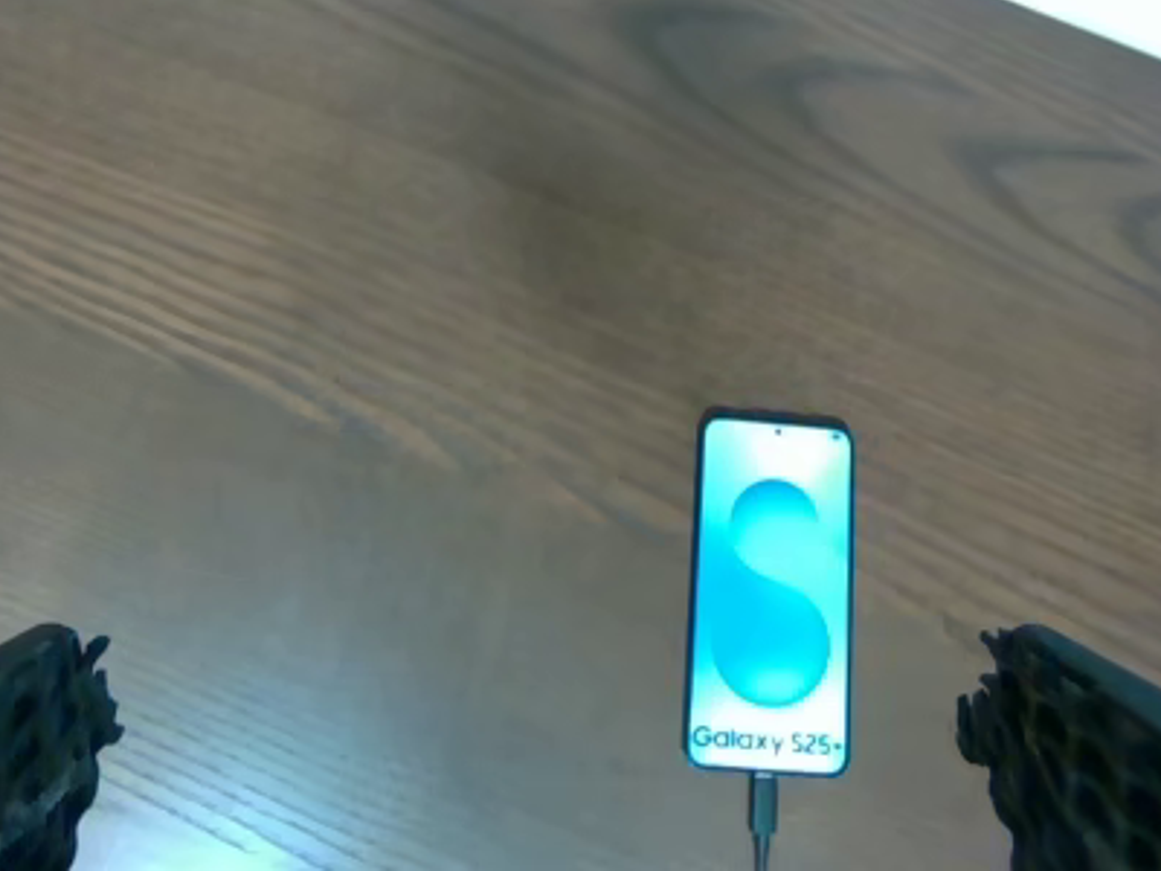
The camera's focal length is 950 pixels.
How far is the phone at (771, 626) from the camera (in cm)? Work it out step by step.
True size ≈ 16.1 cm
Endpoints: (765, 769), (782, 412)
Size in pixels = √((782 - 765)² + (769 - 412)²) = 357 px
Distance = focal length × true size / size in pixels = 950 × 16.1 / 357 = 42.8 cm
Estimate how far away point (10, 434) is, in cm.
42.2
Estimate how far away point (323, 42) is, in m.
0.479
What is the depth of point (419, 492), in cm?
43.5
